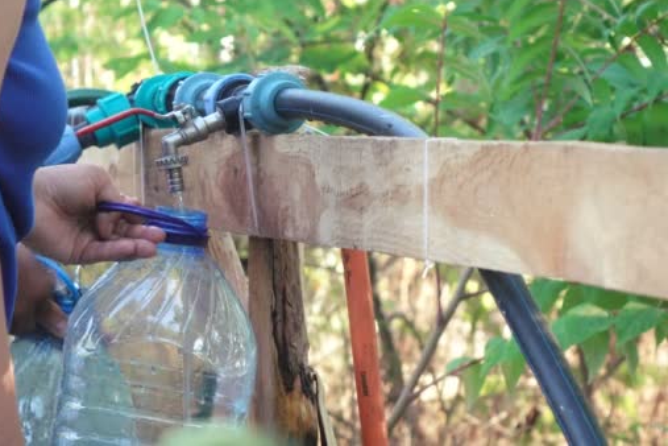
[request] How wide do my fingers need to spread to hold the blue pipe fitting near x=266, y=104 (centimeters)? Answer in JSON.
[reply] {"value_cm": 6}
[request] Range to the blue pipe fitting near x=266, y=104 (centimeters)? Answer in JSON.
[reply] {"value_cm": 149}
